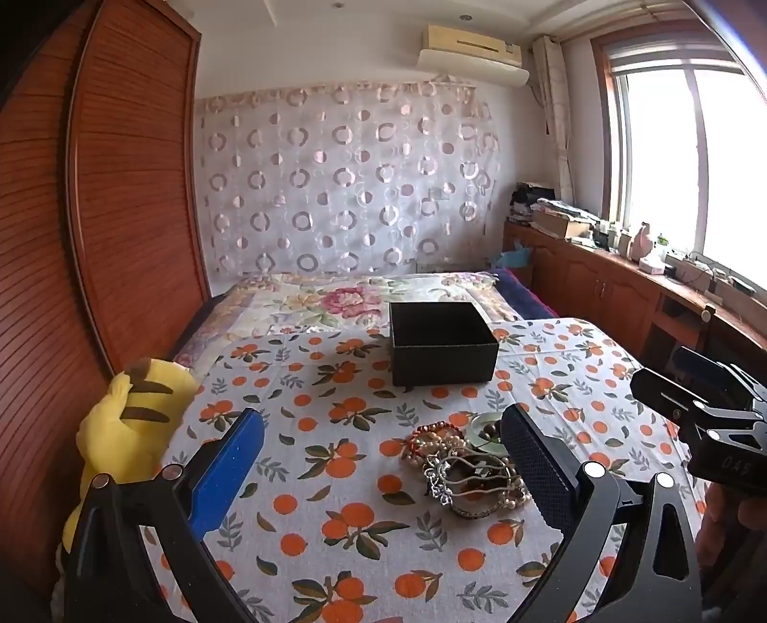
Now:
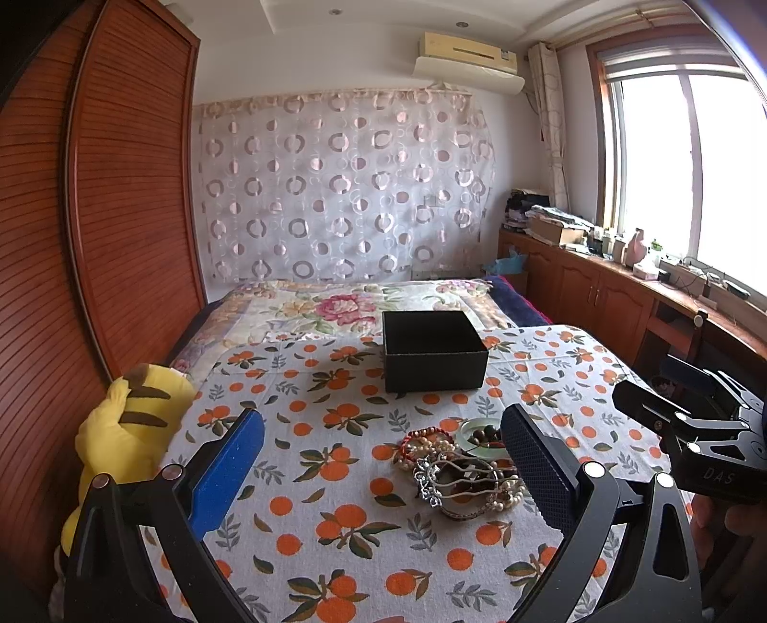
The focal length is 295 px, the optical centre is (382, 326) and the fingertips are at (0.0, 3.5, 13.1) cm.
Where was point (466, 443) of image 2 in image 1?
[477, 438]
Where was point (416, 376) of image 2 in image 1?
[424, 369]
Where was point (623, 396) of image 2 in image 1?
[642, 384]
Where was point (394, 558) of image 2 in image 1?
[403, 558]
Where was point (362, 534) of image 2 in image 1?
[370, 533]
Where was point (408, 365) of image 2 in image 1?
[416, 357]
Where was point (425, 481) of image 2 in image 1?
[435, 478]
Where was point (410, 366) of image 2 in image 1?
[417, 358]
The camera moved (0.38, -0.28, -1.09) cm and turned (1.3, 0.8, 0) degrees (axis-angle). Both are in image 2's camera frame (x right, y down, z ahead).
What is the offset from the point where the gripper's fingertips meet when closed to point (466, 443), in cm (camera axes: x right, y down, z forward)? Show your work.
Match in image 1: (477, 438)
Lens distortion: small
Corrected for the turn = (477, 438) rotated by (-1.3, -0.8, 0) degrees = (473, 445)
Shift in x = 473 − 466 = 7 px, too small to triangulate
Depth by eye ≈ 26.5 cm
Right of the camera ≈ 8.2 cm
Down from the camera ≈ 11.5 cm
Offset = (right, down, depth) − fingertips = (8.2, 11.5, 26.5) − (0.0, 3.5, 13.1) = (8.2, 8.0, 13.4) cm
Would the fingertips close on that exact spot? no
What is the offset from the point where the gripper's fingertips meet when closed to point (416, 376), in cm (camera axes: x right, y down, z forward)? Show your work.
Match in image 1: (424, 369)
Lens distortion: small
Corrected for the turn = (424, 369) rotated by (-1.3, -0.8, 0) degrees = (420, 376)
Shift in x = 420 − 416 = 4 px, too small to triangulate
Depth by eye ≈ 35.3 cm
Right of the camera = (x − centre x) × depth / focal length = (416 − 382) × 35.3 / 295 = 4.1 cm
Down from the camera = (y − centre y) × depth / focal length = (376 − 326) × 35.3 / 295 = 6.0 cm
Offset = (right, down, depth) − fingertips = (4.1, 6.0, 35.3) − (0.0, 3.5, 13.1) = (4.1, 2.5, 22.2) cm
Would the fingertips close on that exact spot? no
